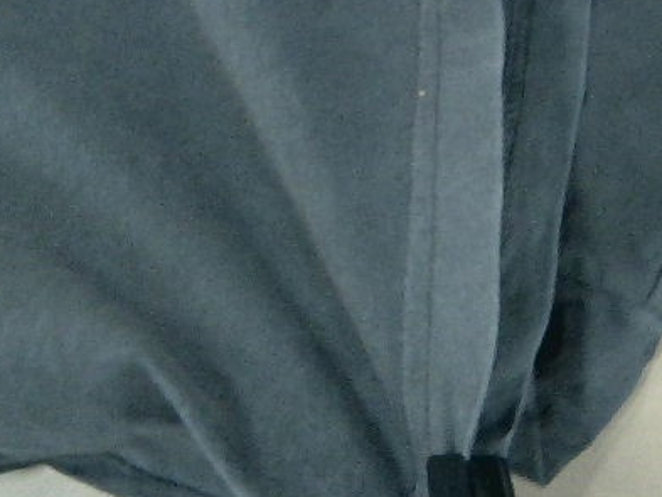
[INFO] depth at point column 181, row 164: 0.21 m
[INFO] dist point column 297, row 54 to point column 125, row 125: 0.05 m
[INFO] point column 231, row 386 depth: 0.19 m
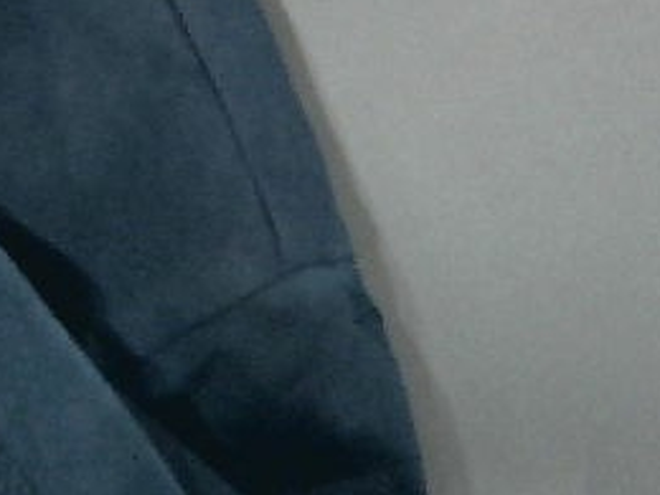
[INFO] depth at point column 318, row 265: 0.18 m
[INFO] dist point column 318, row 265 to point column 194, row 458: 0.03 m
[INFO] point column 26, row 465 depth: 0.17 m
